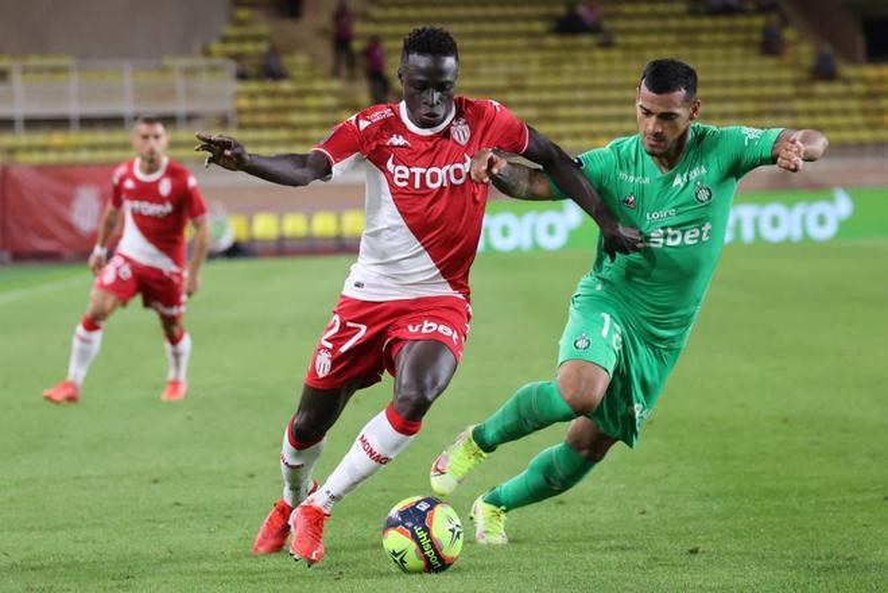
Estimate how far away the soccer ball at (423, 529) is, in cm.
1084.4
